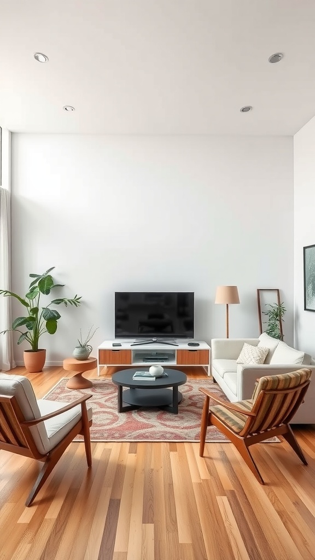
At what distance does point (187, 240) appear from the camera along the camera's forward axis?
19.2ft

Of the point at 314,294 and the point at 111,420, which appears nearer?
the point at 111,420

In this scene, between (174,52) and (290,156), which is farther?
(290,156)

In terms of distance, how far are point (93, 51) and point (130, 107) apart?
1.25 meters

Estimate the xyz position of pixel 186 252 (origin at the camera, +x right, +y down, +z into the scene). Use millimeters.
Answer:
(480, -444, 5852)

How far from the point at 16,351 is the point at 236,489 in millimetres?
4501

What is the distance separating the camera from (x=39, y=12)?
3107 mm

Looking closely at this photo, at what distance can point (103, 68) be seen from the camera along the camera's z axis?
155 inches

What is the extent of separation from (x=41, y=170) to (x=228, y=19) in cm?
372

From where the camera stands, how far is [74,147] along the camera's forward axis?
230 inches

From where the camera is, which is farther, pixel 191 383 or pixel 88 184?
pixel 88 184

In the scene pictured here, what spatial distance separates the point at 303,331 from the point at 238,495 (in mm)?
3564

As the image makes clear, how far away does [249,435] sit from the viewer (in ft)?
8.54

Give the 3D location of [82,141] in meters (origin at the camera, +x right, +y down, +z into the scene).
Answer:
(-1.23, -2.26, 5.84)

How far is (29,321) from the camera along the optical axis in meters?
5.47

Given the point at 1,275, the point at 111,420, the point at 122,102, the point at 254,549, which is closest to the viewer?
the point at 254,549

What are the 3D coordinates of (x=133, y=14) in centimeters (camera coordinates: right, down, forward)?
(-21, -232, 312)

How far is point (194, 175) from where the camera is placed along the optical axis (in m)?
5.86

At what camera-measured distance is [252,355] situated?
13.5 ft

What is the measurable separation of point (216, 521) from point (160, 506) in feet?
1.19

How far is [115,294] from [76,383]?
155 cm

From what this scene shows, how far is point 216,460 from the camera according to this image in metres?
2.82

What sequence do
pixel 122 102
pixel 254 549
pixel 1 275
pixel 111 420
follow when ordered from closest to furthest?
pixel 254 549
pixel 111 420
pixel 122 102
pixel 1 275
